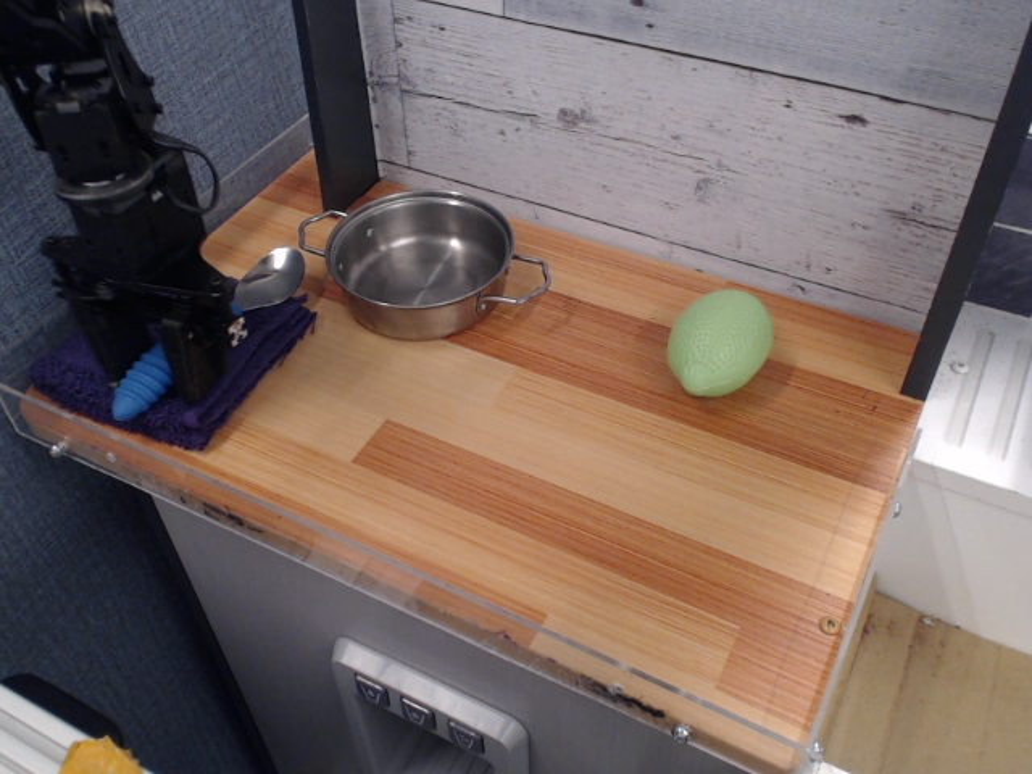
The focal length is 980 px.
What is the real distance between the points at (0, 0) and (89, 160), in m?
0.10
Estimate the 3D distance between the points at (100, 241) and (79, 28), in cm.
9.9
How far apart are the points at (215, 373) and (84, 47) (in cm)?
16.1
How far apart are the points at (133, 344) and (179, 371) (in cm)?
4.9
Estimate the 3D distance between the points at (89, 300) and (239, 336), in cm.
7.3
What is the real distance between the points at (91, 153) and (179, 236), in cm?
5.7
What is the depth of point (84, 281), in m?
0.44
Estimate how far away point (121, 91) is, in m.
0.37
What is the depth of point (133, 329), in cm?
47.0
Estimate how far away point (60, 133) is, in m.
0.38
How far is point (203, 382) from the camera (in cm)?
45.5
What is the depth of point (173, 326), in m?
0.42
